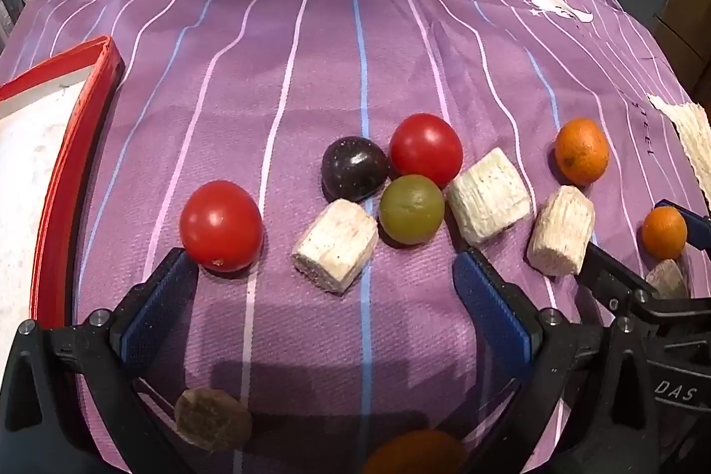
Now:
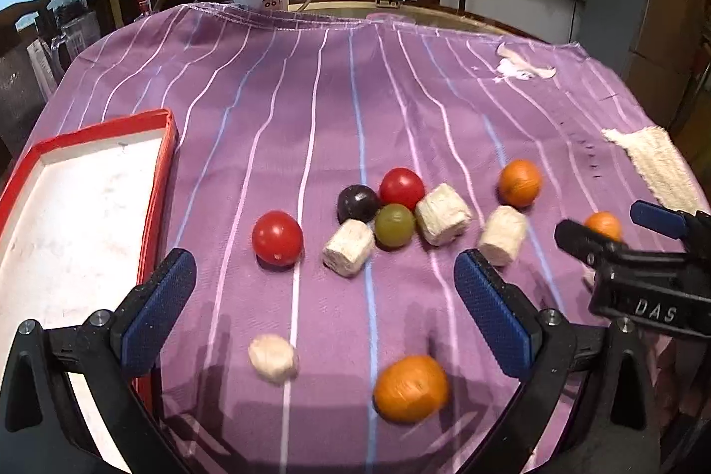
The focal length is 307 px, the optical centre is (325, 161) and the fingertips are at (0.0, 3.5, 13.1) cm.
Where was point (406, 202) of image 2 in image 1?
[434, 173]
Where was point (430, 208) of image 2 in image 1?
[478, 189]
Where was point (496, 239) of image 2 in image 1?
[560, 241]
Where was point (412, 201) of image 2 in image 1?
[444, 171]
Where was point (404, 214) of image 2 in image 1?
[430, 195]
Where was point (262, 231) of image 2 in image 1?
[195, 217]
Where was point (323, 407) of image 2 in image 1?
out of view
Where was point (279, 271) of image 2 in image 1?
[225, 279]
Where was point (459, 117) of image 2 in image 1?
[497, 49]
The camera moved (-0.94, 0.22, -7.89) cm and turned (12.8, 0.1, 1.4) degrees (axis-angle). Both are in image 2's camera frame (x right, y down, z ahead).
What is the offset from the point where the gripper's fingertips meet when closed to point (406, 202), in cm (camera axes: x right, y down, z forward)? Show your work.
Same point in image 1: (434, 173)
Lens distortion: small
Without the rotation = (434, 173) rotated by (-12.8, -0.1, -1.4) degrees = (438, 241)
Shift in y = 241 - 202 = 39 px
Pixels from centre = 241 - 161 = 80 px
Depth = (focal length * move down - pixels from centre * move ahead) / shift = (307 * 0.22 - 80 * (-7.89)) / 39 = (67.54 - (-631.2)) / 39 = 698.74 / 39 = 17.9 cm
Right of the camera ≈ 4.9 cm
Down from the camera ≈ 2.5 cm
From the fingertips = (right, down, depth) - fingertips = (4.9, 2.5, 17.9) - (0.0, 3.5, 13.1) = (4.9, -1.0, 4.8) cm
Would the fingertips close on that exact spot? no
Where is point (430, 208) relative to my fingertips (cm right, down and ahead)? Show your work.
Same point in image 1: (478, 189)
Lens distortion: large, but it has little effect on this depth
Without the rotation = (478, 189) rotated by (-12.8, -0.1, -1.4) degrees = (486, 257)
Shift in x = 486 - 430 = 56 px
Pixels from centre = 486 - 325 = 161 px
Depth = (focal length * move right - pixels from centre * move ahead) / shift = (307 * (-0.94) - 161 * (-7.89)) / 56 = (-288.58 - (-1270.29)) / 56 = 981.71 / 56 = 17.5 cm
Right of the camera ≈ 6.3 cm
Down from the camera ≈ 2.8 cm
From the fingertips = (right, down, depth) - fingertips = (6.3, 2.8, 17.5) - (0.0, 3.5, 13.1) = (6.3, -0.7, 4.4) cm
Would the fingertips close on that exact spot? no
